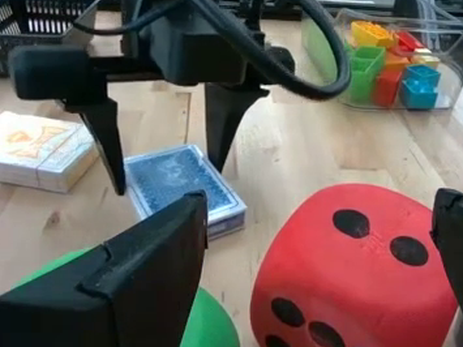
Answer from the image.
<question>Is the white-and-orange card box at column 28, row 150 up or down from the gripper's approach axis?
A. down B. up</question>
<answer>A.</answer>
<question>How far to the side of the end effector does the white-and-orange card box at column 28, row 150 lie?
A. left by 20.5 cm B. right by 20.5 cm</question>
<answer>A.</answer>
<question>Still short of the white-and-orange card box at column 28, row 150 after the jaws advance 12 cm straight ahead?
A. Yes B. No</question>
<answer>A.</answer>
